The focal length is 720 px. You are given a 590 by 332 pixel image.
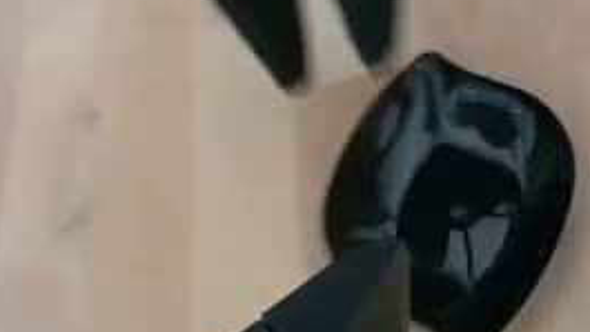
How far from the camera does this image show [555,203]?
222 mm

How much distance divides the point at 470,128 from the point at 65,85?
0.21m

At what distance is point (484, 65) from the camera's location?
11.10 inches

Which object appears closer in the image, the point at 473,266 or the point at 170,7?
the point at 473,266

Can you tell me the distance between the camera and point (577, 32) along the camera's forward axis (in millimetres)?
271

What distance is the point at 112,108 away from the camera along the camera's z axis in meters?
0.35

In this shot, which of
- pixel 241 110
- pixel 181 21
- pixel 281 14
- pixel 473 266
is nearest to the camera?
pixel 473 266

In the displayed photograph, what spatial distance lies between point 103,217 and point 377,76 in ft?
0.42

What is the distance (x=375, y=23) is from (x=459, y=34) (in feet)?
0.29

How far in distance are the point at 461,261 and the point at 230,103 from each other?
0.14m

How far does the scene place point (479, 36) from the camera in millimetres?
288

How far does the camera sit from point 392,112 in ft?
0.82

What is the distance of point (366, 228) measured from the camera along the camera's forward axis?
0.24 metres

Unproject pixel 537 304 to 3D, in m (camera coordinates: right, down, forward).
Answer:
(0.082, 0.048, 0.238)

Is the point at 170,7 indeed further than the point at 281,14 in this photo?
Yes

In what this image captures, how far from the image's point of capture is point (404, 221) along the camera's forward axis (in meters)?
0.23

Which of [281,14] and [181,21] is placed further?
[181,21]

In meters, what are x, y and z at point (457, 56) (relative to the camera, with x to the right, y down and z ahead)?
(0.067, -0.045, 0.289)

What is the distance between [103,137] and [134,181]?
31 millimetres

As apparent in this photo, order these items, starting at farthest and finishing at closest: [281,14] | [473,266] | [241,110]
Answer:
[241,110] > [281,14] > [473,266]

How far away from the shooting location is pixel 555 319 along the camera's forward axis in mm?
233

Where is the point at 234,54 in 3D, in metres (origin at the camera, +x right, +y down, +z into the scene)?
(-0.025, -0.050, 0.335)

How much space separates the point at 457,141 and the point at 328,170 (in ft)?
0.23
